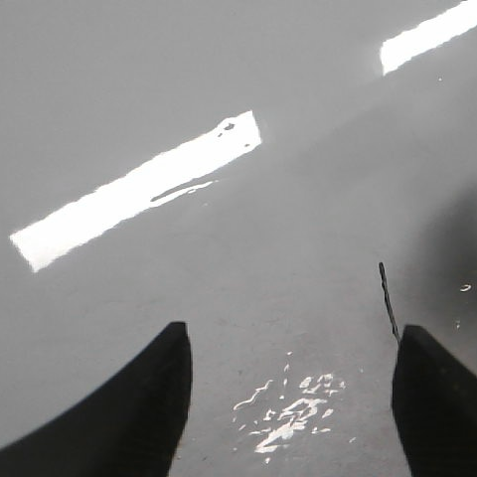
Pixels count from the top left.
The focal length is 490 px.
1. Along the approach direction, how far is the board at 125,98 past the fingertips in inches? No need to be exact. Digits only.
7
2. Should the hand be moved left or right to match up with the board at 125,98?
left
